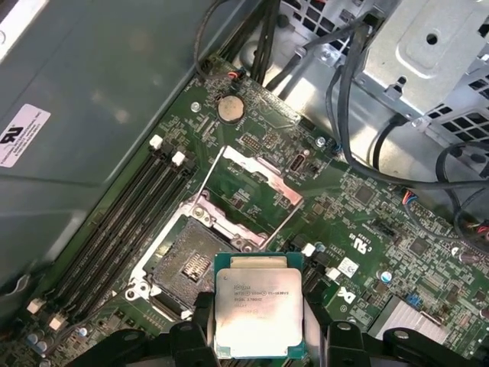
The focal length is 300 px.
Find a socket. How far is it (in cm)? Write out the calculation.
Pixel: (191, 264)
Edge pixels: (171, 294), (215, 234)
Size in pixels = √((215 − 171)² + (294 − 234)²) = 74 px
Actual size ≈ 5.6 cm
Depth = focal length × actual size / size in pixels = 300 × 5.6 / 74 = 22.7 cm
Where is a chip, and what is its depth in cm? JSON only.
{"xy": [259, 313], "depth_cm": 14.9}
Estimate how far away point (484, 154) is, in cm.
23.9
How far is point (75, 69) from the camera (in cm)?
13.0
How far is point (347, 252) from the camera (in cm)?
23.3
